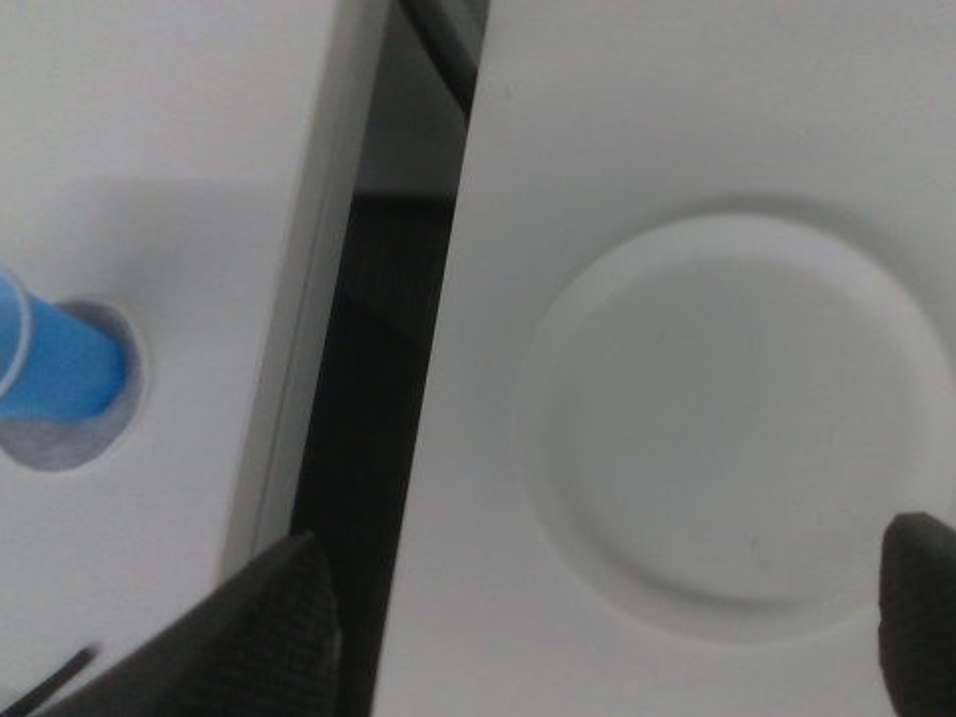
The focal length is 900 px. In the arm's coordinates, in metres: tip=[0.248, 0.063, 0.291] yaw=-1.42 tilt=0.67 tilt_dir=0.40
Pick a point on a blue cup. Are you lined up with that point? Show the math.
Blue cup: at (30, 359)
Where the gripper would land if it went straight down: (735, 591)
Offset right in the image ≈ -0.284 m
Offset up in the image ≈ 0.108 m
Image right, in the arm's axes = (cos(yaw), sin(yaw)) = (cos(-1.42), sin(-1.42)) = (0.150, -0.989)
Image up, in the arm's axes = (-sin(yaw), cos(yaw)) = (0.989, 0.150)
Move = offset right · image right + offset up · image up = -0.284 · (0.150, -0.989) + 0.108 · (0.989, 0.150) = (0.064, 0.297) m
Target = tip + move = (0.248, 0.063) + (0.064, 0.297) = (0.312, 0.360) m
Distance to move = √(0.064² + 0.297²) = 0.304 m
Lined up (within 0.02 m)? 0.304 ≥ 0.02, so no
